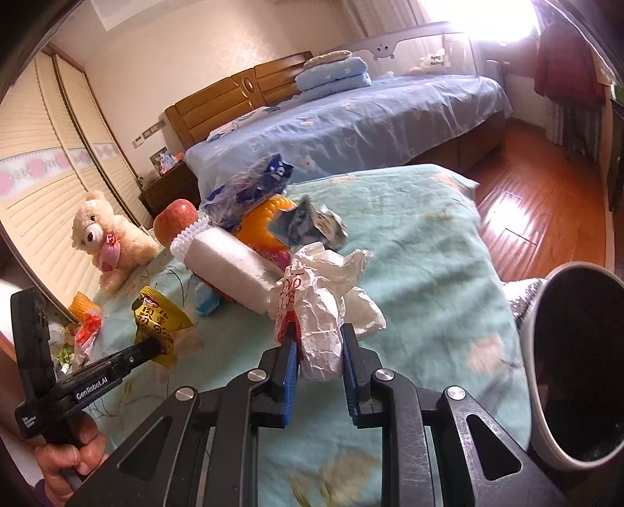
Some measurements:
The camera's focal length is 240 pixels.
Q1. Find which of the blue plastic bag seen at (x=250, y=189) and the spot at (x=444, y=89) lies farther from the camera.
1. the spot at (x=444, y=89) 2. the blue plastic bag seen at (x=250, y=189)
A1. 1

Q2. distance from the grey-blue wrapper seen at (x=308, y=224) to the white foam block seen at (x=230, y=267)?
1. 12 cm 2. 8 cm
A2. 2

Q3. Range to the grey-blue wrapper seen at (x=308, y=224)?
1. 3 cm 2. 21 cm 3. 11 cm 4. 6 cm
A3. 2

